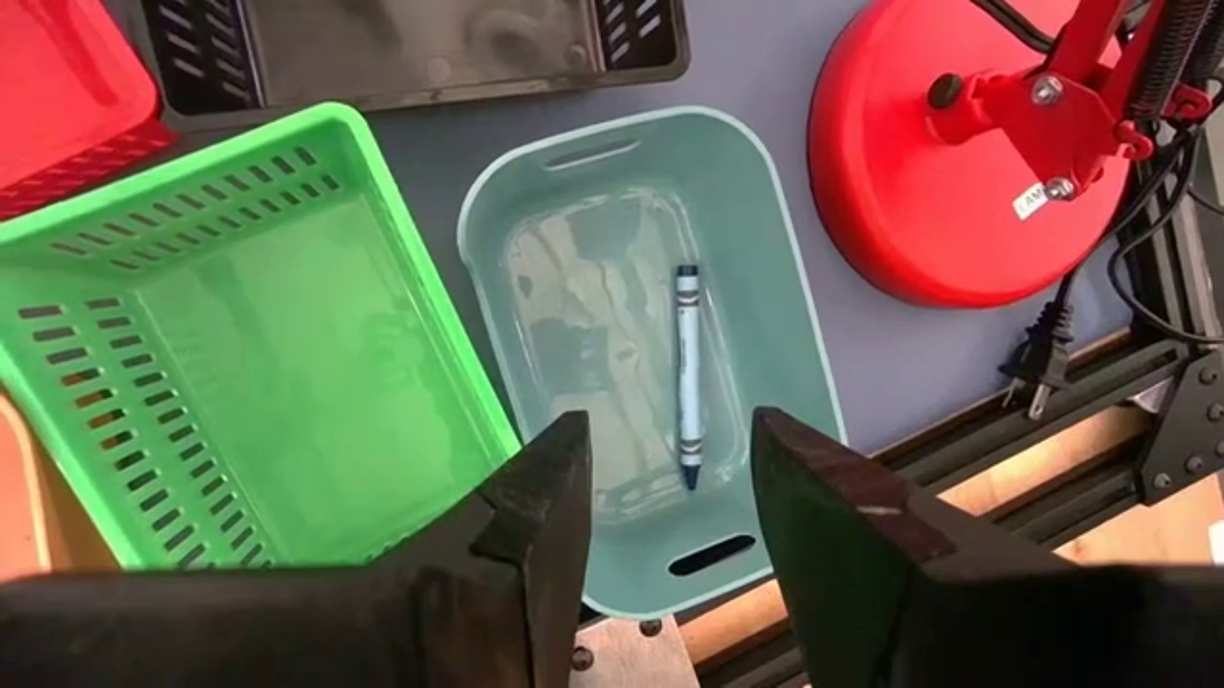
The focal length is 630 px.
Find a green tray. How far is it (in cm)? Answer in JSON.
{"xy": [243, 379], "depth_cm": 22.5}
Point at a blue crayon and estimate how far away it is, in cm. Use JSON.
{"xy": [685, 274], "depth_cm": 25.1}
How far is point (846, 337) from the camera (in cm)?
27.9
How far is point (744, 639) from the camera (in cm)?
27.9
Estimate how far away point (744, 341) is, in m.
0.248
